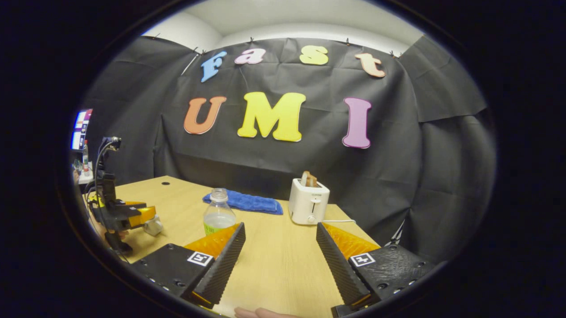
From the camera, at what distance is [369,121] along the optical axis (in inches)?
23.52

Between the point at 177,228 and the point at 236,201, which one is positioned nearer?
the point at 177,228

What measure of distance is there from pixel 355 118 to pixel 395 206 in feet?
1.891

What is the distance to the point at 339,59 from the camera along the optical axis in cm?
65.5

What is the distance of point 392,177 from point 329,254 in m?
0.709

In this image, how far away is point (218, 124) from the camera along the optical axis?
29.38 inches

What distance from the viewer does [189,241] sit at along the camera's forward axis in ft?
0.790

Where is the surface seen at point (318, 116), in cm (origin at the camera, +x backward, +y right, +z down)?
(-65.8, 17.3, -23.9)

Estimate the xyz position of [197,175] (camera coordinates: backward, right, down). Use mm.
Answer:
(-755, -527, 115)

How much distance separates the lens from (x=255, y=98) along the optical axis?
2.364 ft

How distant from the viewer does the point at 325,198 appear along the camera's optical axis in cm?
43.6

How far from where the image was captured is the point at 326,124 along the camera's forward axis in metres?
0.647

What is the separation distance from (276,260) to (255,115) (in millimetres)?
715

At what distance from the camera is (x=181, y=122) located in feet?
2.641

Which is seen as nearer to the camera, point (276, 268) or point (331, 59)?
point (276, 268)

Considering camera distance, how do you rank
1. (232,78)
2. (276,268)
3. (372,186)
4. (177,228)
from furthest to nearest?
(232,78), (372,186), (177,228), (276,268)

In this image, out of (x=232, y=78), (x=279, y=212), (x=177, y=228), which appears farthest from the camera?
(x=232, y=78)

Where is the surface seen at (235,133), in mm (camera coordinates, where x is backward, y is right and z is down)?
(-725, -253, -158)

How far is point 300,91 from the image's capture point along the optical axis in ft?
2.249

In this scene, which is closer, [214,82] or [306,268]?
[306,268]

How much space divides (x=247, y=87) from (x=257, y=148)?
438 mm

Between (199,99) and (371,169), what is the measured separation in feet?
3.834

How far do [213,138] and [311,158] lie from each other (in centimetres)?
54.8
